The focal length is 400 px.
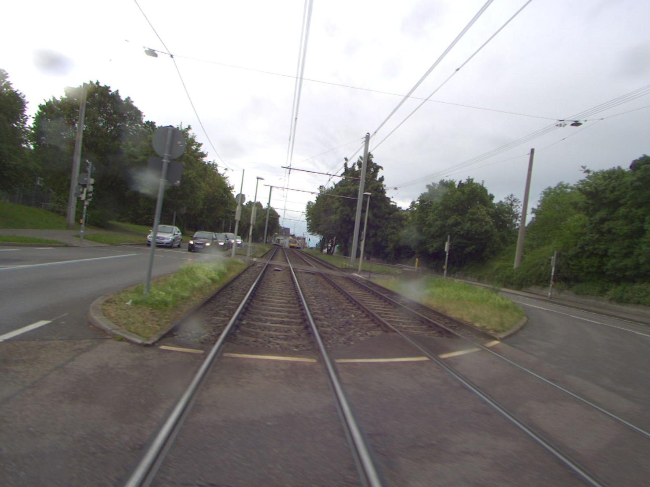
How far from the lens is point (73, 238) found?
24.9 m

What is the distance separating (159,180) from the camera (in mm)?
7649

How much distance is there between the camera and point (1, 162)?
23179 mm

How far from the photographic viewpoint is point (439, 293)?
625 inches

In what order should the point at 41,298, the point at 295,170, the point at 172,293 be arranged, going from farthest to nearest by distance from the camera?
the point at 295,170, the point at 172,293, the point at 41,298

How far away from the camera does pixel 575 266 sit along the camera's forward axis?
2897cm

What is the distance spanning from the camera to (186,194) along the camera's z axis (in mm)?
39248

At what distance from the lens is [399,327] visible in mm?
9695

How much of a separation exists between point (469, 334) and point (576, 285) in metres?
23.9

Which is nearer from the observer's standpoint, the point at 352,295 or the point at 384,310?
the point at 384,310

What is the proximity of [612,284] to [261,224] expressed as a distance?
6201 cm

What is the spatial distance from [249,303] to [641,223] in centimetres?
2476

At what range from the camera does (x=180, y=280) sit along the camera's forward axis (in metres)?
9.80

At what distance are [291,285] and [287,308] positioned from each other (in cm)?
567

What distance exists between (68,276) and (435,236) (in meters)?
45.3

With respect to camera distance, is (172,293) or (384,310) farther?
(384,310)

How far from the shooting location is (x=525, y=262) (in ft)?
114

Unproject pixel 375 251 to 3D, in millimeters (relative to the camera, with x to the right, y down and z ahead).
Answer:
(9727, 1554, 76814)

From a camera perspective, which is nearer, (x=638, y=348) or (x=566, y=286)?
(x=638, y=348)

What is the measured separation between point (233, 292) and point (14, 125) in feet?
77.2

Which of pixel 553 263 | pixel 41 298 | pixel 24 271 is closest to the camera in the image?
pixel 41 298

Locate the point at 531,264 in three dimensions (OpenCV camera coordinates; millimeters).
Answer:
(17437, 1709, 33175)

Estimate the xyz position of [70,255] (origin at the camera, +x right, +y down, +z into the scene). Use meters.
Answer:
(-10.29, 0.46, 16.54)
